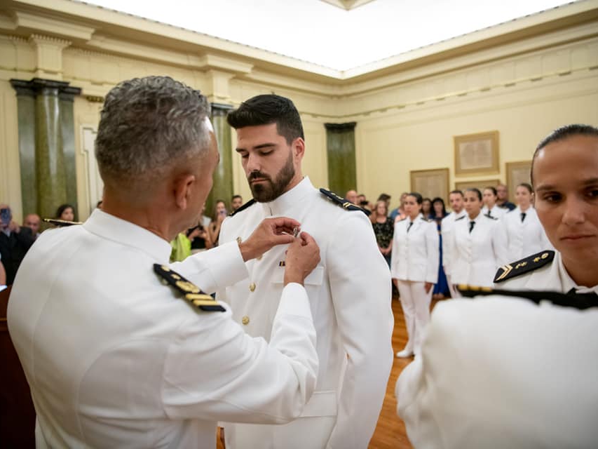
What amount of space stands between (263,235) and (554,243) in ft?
2.97

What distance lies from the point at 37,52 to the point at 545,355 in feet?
25.8

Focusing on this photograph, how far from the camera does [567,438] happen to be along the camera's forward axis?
19.5 inches

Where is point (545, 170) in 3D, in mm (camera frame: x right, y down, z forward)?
(657, -145, 1153)

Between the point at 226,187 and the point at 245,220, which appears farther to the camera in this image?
the point at 226,187

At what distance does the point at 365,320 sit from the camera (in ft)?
4.76

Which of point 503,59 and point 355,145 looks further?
point 355,145

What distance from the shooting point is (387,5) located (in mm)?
8416

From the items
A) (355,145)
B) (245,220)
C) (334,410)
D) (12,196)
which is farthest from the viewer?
(355,145)

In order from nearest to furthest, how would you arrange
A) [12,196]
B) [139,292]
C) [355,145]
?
1. [139,292]
2. [12,196]
3. [355,145]

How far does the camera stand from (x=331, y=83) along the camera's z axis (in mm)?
10501

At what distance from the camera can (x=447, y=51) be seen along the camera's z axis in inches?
337

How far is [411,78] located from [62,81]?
22.4 ft

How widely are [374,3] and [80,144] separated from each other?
6005mm

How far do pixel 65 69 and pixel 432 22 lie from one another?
678 cm

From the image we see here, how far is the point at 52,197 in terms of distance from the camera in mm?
6626

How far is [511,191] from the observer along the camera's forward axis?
844cm

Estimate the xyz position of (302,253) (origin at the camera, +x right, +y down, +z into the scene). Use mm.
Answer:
(12, 96, 1428)

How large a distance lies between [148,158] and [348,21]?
30.3ft

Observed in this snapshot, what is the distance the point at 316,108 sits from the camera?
1060 centimetres

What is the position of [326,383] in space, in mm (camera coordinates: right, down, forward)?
(96, 556, 1517)

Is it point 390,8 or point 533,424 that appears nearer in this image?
point 533,424

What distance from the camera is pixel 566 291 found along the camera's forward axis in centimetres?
125
